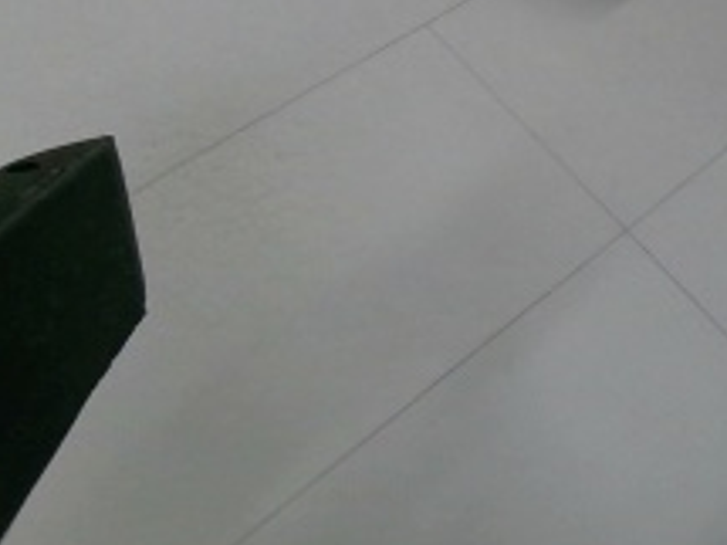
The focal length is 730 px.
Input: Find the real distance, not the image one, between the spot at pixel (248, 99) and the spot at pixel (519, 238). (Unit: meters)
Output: Approximately 0.089 meters.
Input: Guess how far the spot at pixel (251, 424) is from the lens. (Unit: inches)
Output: Depth: 7.2 inches.
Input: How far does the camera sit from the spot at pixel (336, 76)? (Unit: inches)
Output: Its depth is about 8.8 inches.
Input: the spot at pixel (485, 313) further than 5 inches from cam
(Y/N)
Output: Y
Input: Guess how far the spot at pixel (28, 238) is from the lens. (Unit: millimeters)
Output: 75 millimeters.
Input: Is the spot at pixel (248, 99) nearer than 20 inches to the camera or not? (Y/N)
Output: Y
